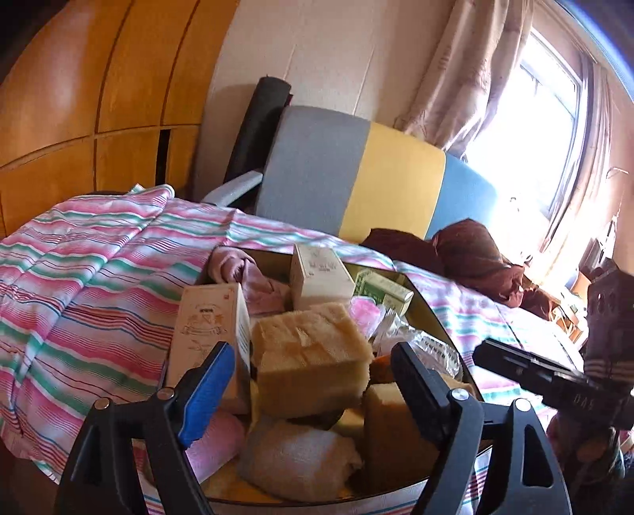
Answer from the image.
What's the extra depth of the tall cream carton at (206, 325) beyond the rolled beige towel at (297, 460) in centimetres? Use a full sentence. Answer: Seen from the camera, the tall cream carton at (206, 325) lies further off than the rolled beige towel at (297, 460) by about 4.5 cm.
What's the extra depth of the surface at (180, 221) beyond the yellow sponge at (313, 365) in centimetres? Use a full sentence. Answer: Seen from the camera, the surface at (180, 221) lies further off than the yellow sponge at (313, 365) by about 28.9 cm.
What's the extra depth of the surface at (316, 180) beyond the surface at (112, 296) in centimetres? Use a full sentence. Answer: Seen from the camera, the surface at (316, 180) lies further off than the surface at (112, 296) by about 72.2 cm.
